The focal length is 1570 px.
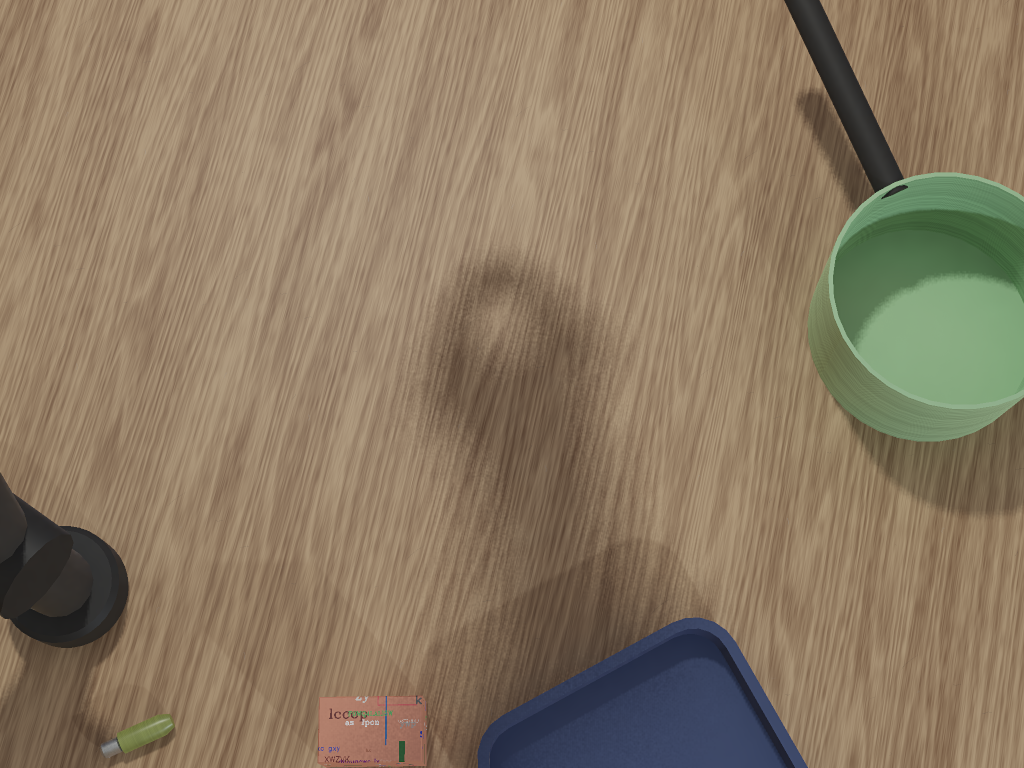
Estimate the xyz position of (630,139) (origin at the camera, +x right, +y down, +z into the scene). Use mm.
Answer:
(90, -186, 1198)

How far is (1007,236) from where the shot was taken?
1127mm

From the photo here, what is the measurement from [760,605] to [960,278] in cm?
28.8

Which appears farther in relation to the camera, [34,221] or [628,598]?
[34,221]

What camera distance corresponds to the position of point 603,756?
1.064 m

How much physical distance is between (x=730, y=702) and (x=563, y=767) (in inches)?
4.81

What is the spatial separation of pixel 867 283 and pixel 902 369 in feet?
0.228

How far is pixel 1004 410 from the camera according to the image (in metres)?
1.084

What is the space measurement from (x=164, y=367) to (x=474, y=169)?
27.4 cm

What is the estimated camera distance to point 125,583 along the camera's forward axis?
3.574ft

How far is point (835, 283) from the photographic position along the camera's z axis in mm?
1160

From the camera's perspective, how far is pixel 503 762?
1063 mm

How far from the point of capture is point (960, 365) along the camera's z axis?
3.744 feet

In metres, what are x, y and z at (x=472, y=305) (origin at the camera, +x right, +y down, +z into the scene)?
(-0.029, -0.058, 1.160)

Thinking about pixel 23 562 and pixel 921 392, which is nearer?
pixel 23 562

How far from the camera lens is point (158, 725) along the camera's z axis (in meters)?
1.060

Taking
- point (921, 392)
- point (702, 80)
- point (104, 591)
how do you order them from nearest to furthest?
point (104, 591)
point (921, 392)
point (702, 80)
